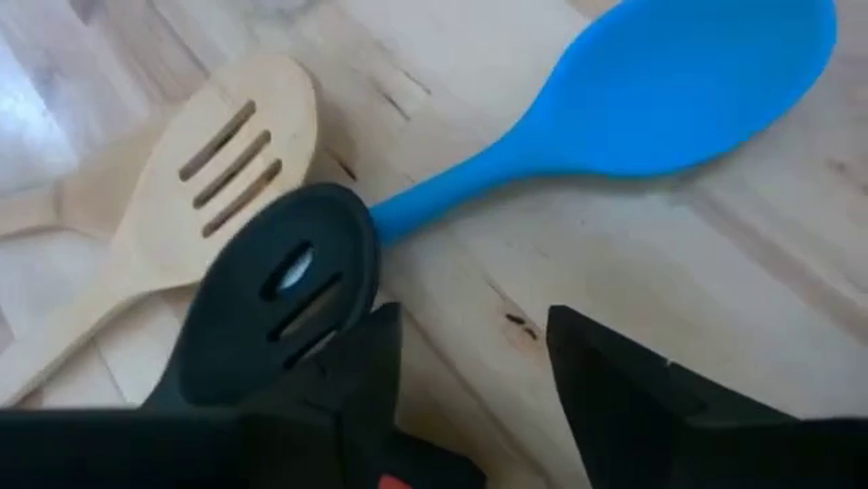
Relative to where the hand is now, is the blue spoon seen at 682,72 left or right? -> right
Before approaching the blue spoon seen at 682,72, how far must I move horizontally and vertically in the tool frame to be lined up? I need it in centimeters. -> right 4.6 cm and up 5.8 cm
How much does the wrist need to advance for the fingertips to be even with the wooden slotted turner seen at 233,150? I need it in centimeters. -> 5.3 cm
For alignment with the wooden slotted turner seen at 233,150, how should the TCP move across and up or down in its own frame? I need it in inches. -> left 3.1 in and up 1.3 in
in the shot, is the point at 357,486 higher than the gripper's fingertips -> no
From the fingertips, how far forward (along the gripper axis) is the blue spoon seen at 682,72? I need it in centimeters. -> 1.2 cm
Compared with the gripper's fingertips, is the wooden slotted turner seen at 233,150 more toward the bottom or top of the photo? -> top
